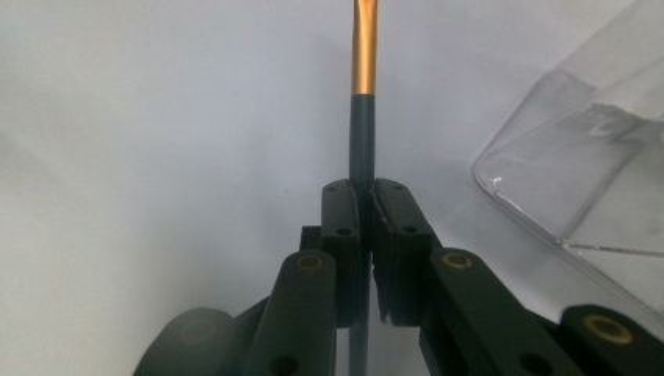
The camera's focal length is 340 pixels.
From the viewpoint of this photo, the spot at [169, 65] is 15cm away.
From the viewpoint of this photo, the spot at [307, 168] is 14cm away.
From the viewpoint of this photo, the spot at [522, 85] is 14cm away.
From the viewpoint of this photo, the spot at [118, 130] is 15cm away.
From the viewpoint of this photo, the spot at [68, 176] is 15cm away.
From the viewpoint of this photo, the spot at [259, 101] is 15cm away.
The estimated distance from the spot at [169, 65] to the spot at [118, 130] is 4cm.
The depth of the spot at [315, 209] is 14cm.
